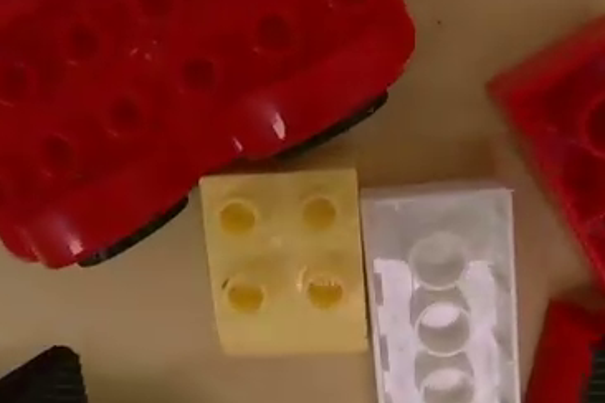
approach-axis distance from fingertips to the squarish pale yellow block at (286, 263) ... 3.9 centimeters
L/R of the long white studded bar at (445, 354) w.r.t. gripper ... right
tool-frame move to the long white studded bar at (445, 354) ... 2.4 centimeters to the right, 3.1 centimeters down and 3.7 centimeters forward
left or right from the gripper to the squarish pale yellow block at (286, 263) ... left
